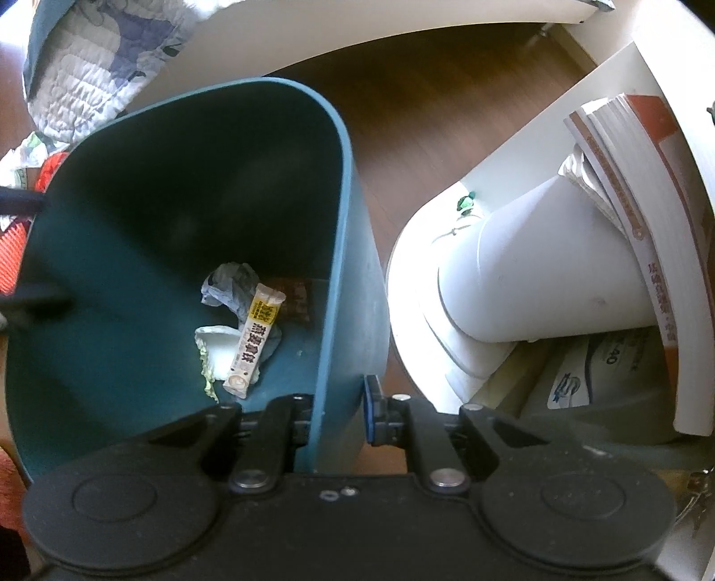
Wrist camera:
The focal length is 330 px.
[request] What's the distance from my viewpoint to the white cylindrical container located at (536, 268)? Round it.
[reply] 25cm
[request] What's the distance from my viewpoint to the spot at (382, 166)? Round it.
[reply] 40cm
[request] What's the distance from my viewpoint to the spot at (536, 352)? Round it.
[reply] 37cm
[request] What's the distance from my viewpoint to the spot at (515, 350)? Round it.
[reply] 41cm
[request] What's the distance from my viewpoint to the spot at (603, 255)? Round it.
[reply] 18cm
